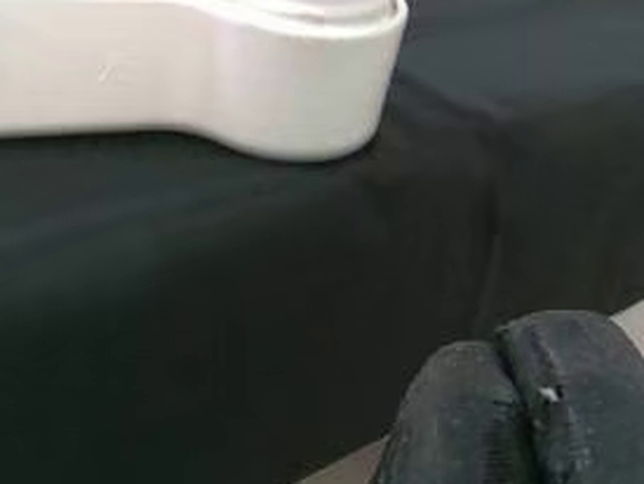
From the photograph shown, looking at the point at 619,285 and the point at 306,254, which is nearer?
the point at 306,254

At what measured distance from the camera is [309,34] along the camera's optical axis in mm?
235

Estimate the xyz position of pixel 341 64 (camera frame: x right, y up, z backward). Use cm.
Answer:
(0.6, 4.5, -24.5)

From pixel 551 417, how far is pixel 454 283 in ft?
0.754

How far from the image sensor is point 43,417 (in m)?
0.225

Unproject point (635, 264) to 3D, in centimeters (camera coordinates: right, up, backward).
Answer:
(12.8, -0.9, -37.8)

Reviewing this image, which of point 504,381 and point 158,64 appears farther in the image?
point 158,64

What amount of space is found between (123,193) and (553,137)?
155mm

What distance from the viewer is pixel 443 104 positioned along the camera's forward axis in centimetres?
30.8

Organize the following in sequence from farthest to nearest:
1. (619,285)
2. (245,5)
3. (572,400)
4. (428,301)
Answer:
(619,285)
(428,301)
(245,5)
(572,400)

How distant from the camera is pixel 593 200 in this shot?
1.124 ft

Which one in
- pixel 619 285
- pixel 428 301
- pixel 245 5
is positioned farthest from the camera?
pixel 619 285

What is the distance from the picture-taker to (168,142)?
0.255 metres

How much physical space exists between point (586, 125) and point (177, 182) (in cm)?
16.0

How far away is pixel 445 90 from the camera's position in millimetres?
316

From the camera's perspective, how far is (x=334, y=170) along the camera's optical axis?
0.862ft

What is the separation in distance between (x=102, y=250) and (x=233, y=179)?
0.041 m

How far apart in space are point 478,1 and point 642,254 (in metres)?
0.125

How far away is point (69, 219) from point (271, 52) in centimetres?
6.1

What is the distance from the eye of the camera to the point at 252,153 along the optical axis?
25.7cm

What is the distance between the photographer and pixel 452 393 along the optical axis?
0.252 feet

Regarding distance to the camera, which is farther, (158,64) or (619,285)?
(619,285)

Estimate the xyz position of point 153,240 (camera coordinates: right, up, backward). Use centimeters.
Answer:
(-3.9, 0.0, -23.1)
